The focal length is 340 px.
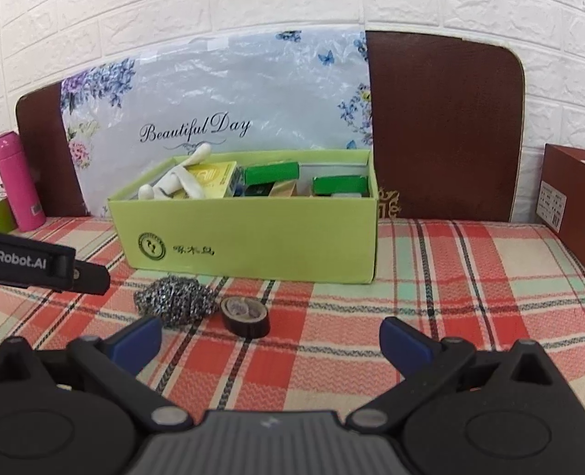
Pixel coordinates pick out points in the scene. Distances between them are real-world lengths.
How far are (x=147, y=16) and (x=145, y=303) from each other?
1.339 feet

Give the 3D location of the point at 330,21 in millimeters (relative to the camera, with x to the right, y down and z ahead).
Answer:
(52, -272, 367)

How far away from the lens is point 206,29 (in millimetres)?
392

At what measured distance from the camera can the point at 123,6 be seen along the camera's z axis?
38.2 centimetres

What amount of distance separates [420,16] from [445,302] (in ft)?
1.120

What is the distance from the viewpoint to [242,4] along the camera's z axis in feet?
1.215

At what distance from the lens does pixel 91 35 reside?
0.408 m

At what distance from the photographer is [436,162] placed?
0.405 metres

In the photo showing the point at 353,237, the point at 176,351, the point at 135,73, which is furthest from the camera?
the point at 135,73

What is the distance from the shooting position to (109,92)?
1.399 ft

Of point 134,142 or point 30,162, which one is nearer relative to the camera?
point 134,142

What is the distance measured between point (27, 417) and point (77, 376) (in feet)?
0.099

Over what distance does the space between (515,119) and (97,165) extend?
626mm

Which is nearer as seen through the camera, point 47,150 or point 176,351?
point 176,351

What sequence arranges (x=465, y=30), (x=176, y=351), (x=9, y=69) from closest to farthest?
(x=176, y=351) < (x=465, y=30) < (x=9, y=69)

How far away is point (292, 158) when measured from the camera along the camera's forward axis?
1.410ft

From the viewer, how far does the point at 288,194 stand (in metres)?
0.343

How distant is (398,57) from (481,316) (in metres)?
0.300

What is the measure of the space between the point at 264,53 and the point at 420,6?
21.3 centimetres

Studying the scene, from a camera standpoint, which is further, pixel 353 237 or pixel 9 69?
pixel 9 69

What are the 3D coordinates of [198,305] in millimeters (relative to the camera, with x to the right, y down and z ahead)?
(-79, 57, 277)

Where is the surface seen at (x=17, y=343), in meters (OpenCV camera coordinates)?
(-0.074, 0.029, 0.067)

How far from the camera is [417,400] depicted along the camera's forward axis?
63 millimetres
